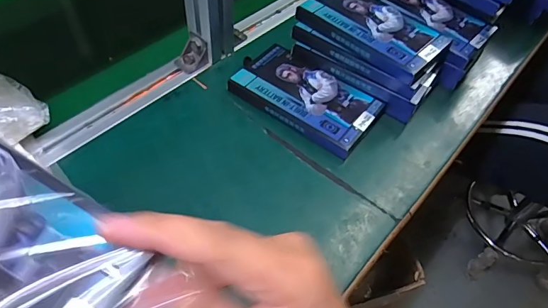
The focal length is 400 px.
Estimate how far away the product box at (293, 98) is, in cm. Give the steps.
Opposite edges: (244, 59), (365, 132)
Real span ≈ 16.8 cm
Apparent span = √((365 - 244)² + (132 - 59)²) = 141 px
Depth = focal length · real span / apparent span = 400 · 16.8 / 141 = 47.7 cm
